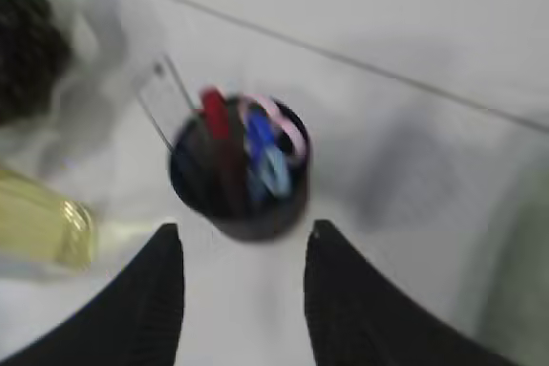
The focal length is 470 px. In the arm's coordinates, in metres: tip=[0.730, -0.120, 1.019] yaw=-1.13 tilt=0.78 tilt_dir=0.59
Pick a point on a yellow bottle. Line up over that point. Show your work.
Yellow bottle: pixel (19, 226)
Going straight down, the gripper lands at: (285, 278)
Error right in the image ≈ -0.146 m
Error up in the image ≈ 0.028 m
Image right, in the arm's axes = (cos(yaw), sin(yaw)) = (cos(-1.13), sin(-1.13)) = (0.427, -0.904)
Image up, in the arm's axes = (-sin(yaw), cos(yaw)) = (0.904, 0.427)
Move = error right · image right + error up · image up = -0.146 · (0.427, -0.904) + 0.028 · (0.904, 0.427) = (-0.037, 0.144) m
Target = tip + move = (0.730, -0.120) + (-0.037, 0.144) = (0.693, 0.024) m
Distance to move = √((-0.037)² + 0.144²) = 0.149 m
Lined up already (within 0.02 m)? 0.149 ≥ 0.02, so no
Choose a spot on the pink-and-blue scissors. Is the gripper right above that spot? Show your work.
Pink-and-blue scissors: pixel (272, 143)
Going straight down, the gripper lands at: (285, 278)
Error right in the image ≈ 0.002 m
Error up in the image ≈ 0.064 m
Image right, in the arm's axes = (cos(yaw), sin(yaw)) = (cos(-1.13), sin(-1.13)) = (0.427, -0.904)
Image up, in the arm's axes = (-sin(yaw), cos(yaw)) = (0.904, 0.427)
Move = error right · image right + error up · image up = 0.002 · (0.427, -0.904) + 0.064 · (0.904, 0.427) = (0.059, 0.026) m
Target = tip + move = (0.730, -0.120) + (0.059, 0.026) = (0.789, -0.094) m
Distance to move = √(0.059² + 0.026²) = 0.064 m
Lined up (within 0.02 m)? 0.064 ≥ 0.02, so no
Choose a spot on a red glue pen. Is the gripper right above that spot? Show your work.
Red glue pen: pixel (216, 115)
Going straight down, the gripper lands at: (285, 278)
Error right in the image ≈ -0.031 m
Error up in the image ≈ 0.087 m
Image right, in the arm's axes = (cos(yaw), sin(yaw)) = (cos(-1.13), sin(-1.13)) = (0.427, -0.904)
Image up, in the arm's axes = (-sin(yaw), cos(yaw)) = (0.904, 0.427)
Move = error right · image right + error up · image up = -0.031 · (0.427, -0.904) + 0.087 · (0.904, 0.427) = (0.065, 0.065) m
Target = tip + move = (0.730, -0.120) + (0.065, 0.065) = (0.795, -0.055) m
Distance to move = √(0.065² + 0.065²) = 0.092 m
Lined up (within 0.02 m)? 0.092 ≥ 0.02, so no
